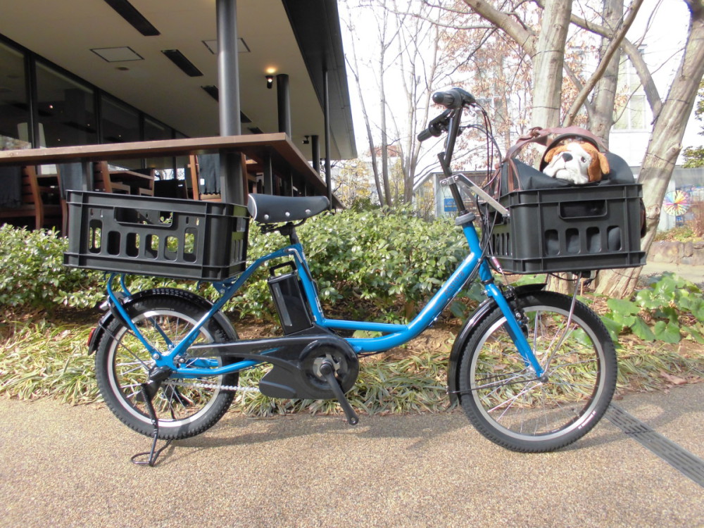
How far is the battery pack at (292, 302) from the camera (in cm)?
167.2
